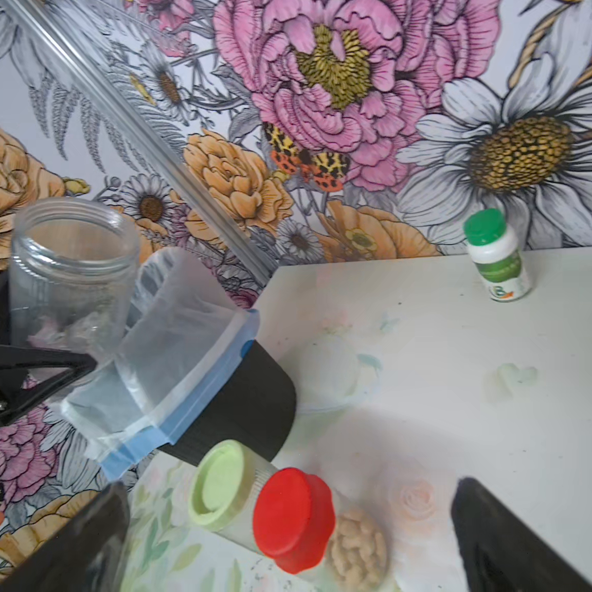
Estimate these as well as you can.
Operator: How far ahead of your fingertips is the pale green round lid near (225, 470), counting only the way the gripper faces? Round it.
Robot: 18 cm
Operator: Is the gripper to the left of the pale green round lid near (225, 470) in the image? Write 1 for yes and 0 for no.
Robot: 0
Operator: relative position of the red lid near (294, 520) wrt fingertips in gripper coords
Round it.
Robot: 0 cm right, then 18 cm down, then 11 cm forward
